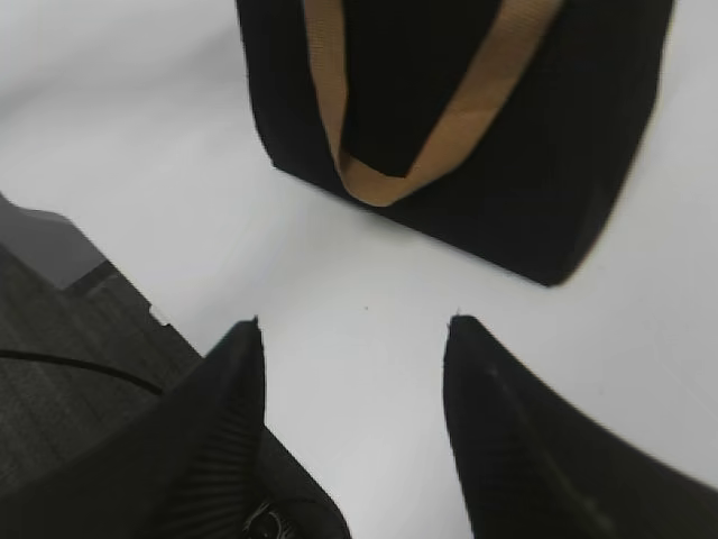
The left-right offset of the bag seen at (482, 122) with respect to the end effector is 7.4 cm right.
Counting only the direction the gripper points, the bag seen at (482, 122) is ahead of the jaw tips by 20.5 cm.
As shown by the wrist cam, the gripper reaches the bag seen at (482, 122) in aim by moving up.
